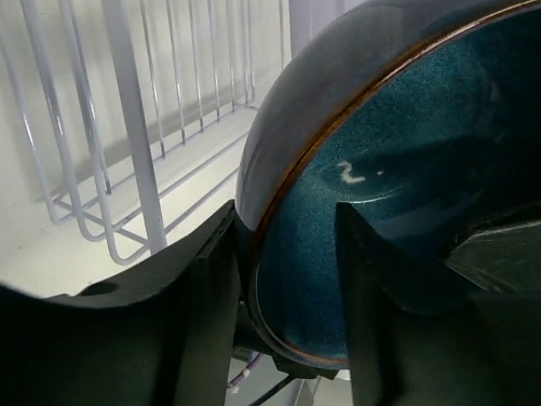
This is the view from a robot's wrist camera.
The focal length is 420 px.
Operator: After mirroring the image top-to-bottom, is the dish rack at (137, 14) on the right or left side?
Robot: left
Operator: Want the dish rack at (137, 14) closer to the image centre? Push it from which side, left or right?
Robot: left
